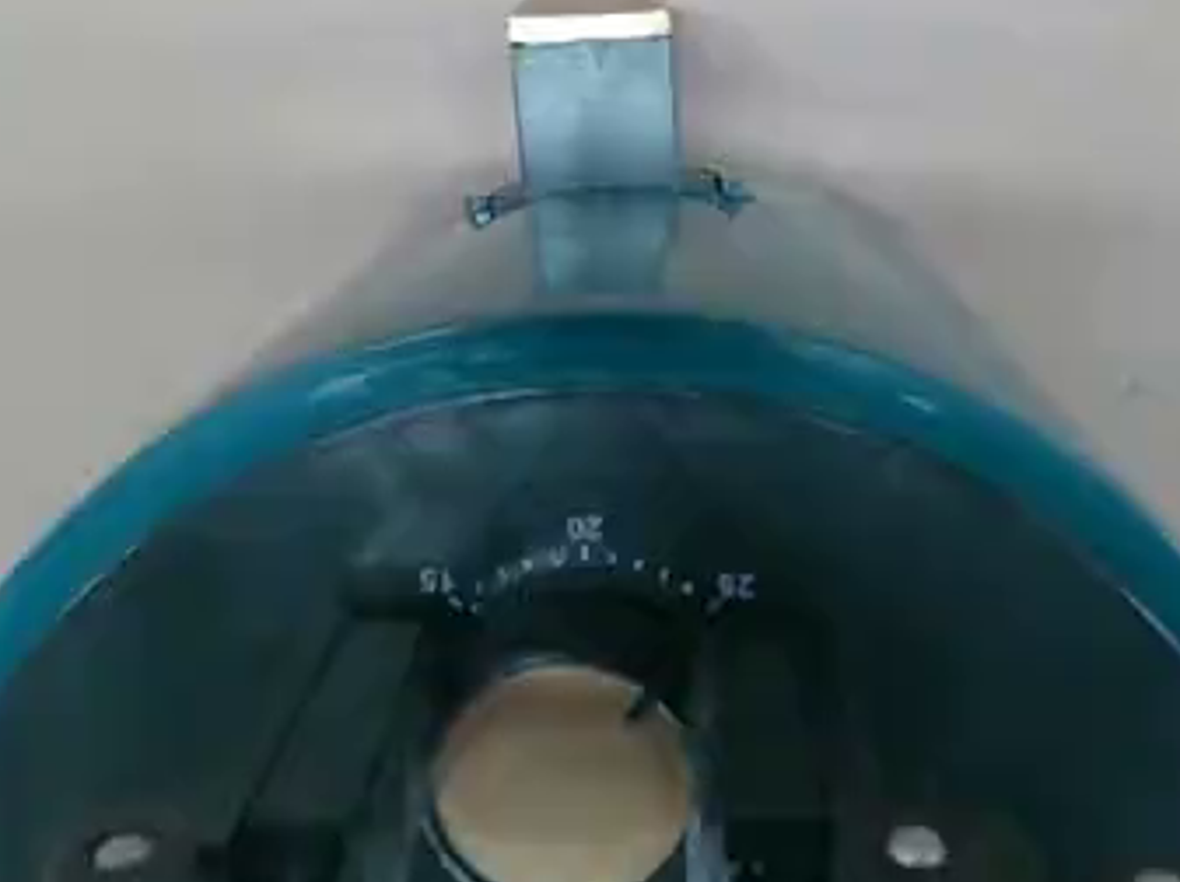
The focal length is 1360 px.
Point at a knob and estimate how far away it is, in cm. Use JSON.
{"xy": [565, 778], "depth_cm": 15.5}
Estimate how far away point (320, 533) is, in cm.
17.3
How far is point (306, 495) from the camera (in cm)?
17.3
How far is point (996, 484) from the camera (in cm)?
17.1
